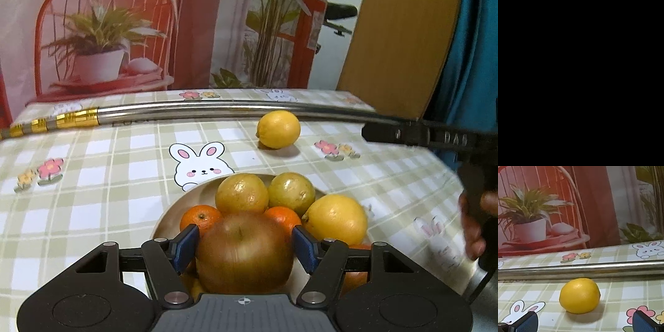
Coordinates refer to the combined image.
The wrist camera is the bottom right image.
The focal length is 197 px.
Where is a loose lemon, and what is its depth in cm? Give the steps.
Pixel: (580, 295)
Edge pixels: (559, 296), (600, 296)
Span in the image = 600 - 559 = 41 px
True span: about 6.3 cm
Distance = focal length * true span / span in the image = 197 * 6.3 / 41 = 30.3 cm
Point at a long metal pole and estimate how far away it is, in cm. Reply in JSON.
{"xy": [620, 268], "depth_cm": 34.8}
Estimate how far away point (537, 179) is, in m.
0.634
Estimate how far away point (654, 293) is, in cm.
29.8
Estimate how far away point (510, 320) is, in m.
0.322
